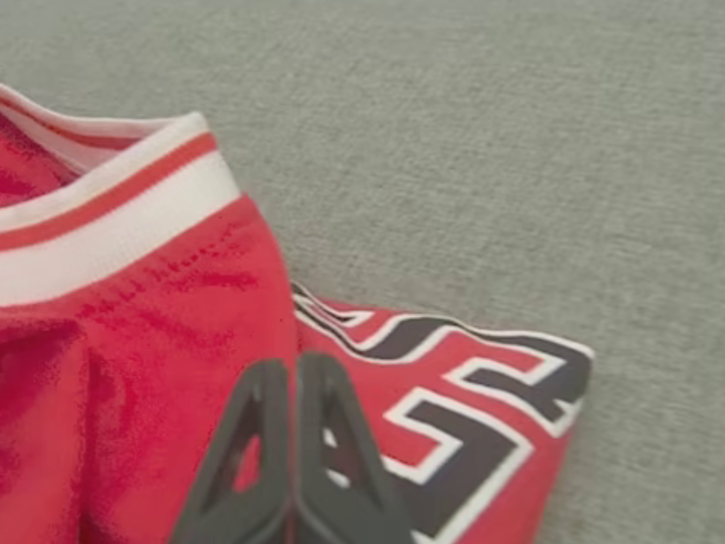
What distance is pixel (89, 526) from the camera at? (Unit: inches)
4.3in
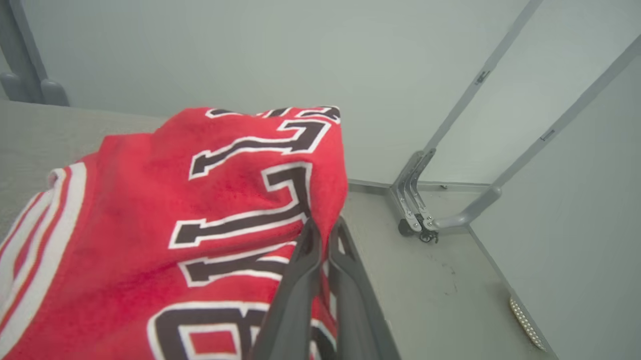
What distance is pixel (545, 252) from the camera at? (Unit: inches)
23.2in
